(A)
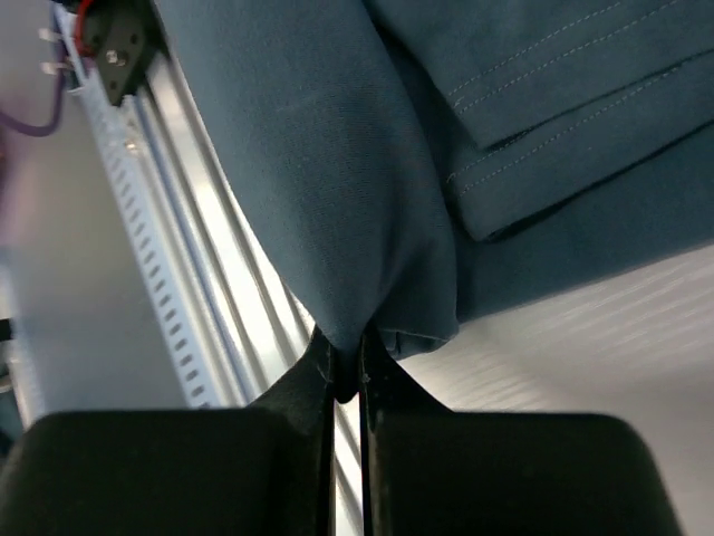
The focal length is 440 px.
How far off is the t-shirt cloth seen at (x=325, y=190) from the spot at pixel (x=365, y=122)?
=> Looks like 2.4 cm.
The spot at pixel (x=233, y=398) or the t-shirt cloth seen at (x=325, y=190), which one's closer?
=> Pretty sure it's the t-shirt cloth seen at (x=325, y=190).
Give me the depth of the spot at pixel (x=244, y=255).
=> Depth: 23.7 cm.
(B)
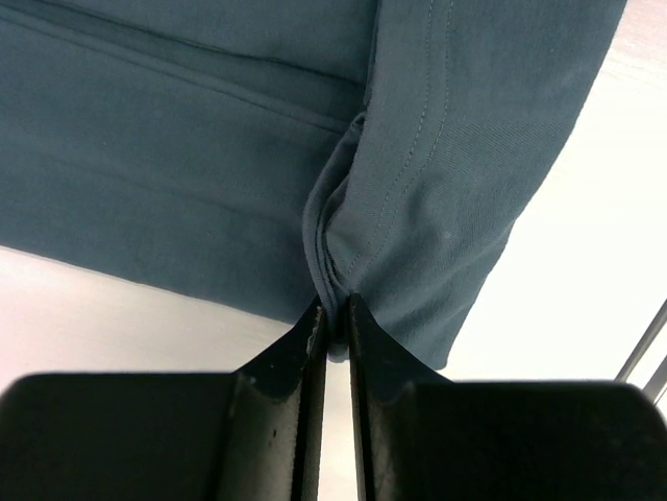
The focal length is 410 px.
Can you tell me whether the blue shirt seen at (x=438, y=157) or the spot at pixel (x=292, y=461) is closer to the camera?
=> The spot at pixel (x=292, y=461), I think.
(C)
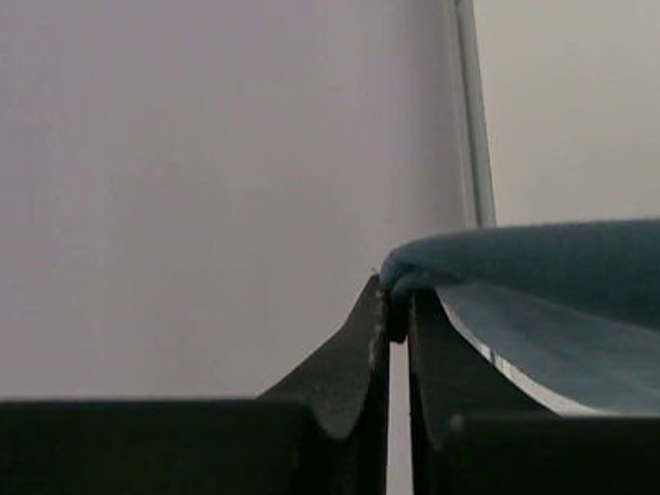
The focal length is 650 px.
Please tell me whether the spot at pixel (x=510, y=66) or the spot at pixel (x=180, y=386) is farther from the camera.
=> The more distant is the spot at pixel (x=510, y=66).
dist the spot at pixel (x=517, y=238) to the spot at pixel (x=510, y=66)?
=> I get 46.2 cm.
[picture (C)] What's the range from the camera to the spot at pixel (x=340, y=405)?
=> Depth: 7.7 cm.
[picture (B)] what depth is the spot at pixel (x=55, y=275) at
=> The spot at pixel (x=55, y=275) sits about 17.1 cm away.
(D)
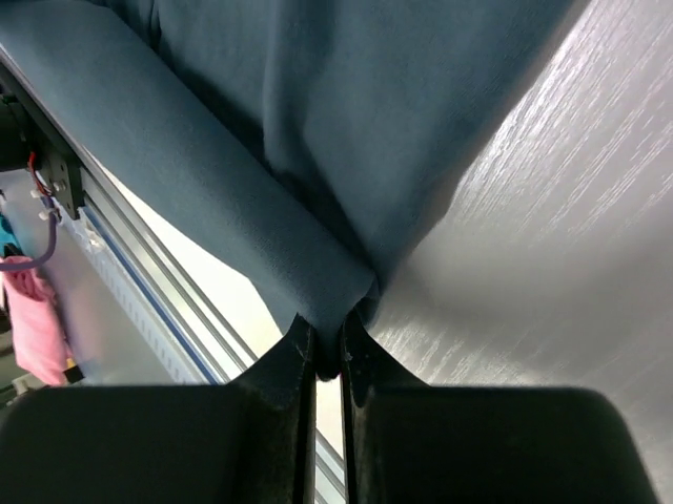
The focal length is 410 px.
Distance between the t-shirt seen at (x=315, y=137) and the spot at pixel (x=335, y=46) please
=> It's about 2.9 cm.
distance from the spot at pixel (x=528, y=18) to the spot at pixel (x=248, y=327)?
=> I get 18.9 cm.
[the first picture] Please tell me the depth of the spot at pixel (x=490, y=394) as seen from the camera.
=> Somewhere near 15.6 cm.
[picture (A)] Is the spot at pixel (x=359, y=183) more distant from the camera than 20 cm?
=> no
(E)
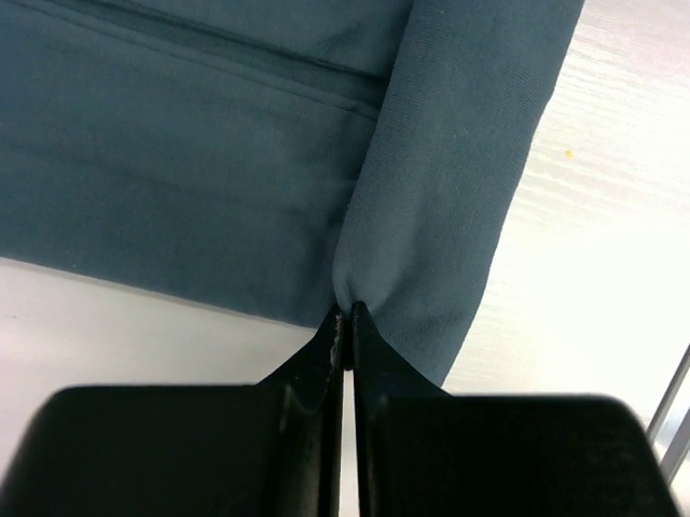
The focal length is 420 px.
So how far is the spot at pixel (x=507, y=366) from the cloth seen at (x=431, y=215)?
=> They're about 8.1 cm apart.
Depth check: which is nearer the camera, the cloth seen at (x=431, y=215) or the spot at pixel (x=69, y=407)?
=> Looks like the spot at pixel (x=69, y=407).
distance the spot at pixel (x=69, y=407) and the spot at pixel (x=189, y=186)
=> approx 12.5 cm
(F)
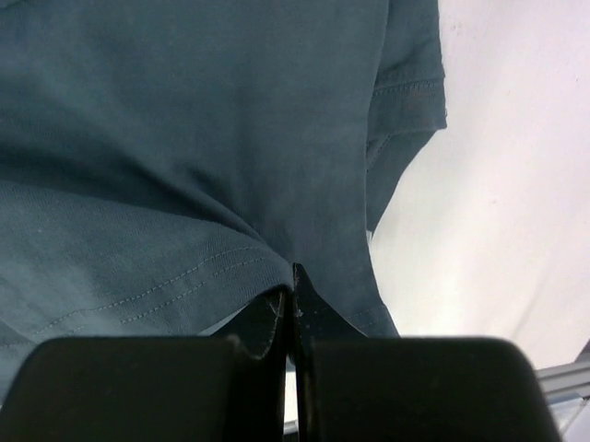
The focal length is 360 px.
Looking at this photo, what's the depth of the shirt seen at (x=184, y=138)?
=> About 15.6 cm.
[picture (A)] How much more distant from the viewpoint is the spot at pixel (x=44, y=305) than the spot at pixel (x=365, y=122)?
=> Around 34.6 cm, I think.
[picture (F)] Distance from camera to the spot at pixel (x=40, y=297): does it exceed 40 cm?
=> no
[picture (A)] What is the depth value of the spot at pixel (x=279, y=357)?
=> 22.8 cm.
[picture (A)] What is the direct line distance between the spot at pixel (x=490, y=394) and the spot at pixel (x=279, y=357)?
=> Somewhere around 11.3 cm.
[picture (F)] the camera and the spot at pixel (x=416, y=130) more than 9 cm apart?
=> yes
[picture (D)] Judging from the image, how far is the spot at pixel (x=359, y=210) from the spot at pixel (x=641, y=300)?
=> Roughly 7.9 cm.
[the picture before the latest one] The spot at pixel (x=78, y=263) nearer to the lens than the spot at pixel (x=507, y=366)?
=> yes
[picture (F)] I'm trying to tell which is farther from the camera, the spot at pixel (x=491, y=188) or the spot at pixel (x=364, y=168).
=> That's the spot at pixel (x=491, y=188).
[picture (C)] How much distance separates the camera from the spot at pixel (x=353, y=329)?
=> 10.8 cm, roughly.
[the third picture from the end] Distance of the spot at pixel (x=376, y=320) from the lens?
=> Roughly 15.4 cm.
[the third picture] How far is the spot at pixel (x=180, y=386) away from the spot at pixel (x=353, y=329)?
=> Straight line: 31.7 cm.
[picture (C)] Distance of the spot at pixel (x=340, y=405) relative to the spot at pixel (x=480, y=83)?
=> I'd say 56.6 cm.
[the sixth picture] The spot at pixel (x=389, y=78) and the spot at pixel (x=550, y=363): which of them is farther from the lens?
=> The spot at pixel (x=550, y=363) is the farther one.
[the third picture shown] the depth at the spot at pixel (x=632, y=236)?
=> 15.0 cm from the camera.
